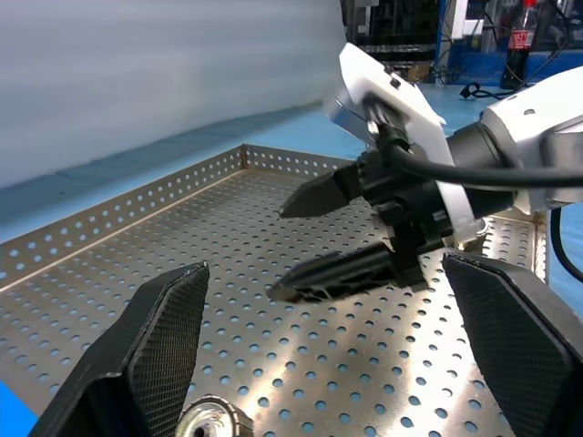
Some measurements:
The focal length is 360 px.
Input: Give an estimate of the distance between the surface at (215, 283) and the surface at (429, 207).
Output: Best guess: 19.9 cm.
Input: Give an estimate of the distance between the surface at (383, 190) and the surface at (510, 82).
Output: Best guess: 119.3 cm.
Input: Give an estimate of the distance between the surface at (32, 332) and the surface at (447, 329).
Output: Best guess: 30.0 cm.
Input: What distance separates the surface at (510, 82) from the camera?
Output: Looks like 109.3 cm.
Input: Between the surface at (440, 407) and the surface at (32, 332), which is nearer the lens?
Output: Looks like the surface at (440, 407).
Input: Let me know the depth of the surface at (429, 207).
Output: 16.8 cm or so.
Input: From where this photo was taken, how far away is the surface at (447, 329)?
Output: Somewhere near 25.0 cm.
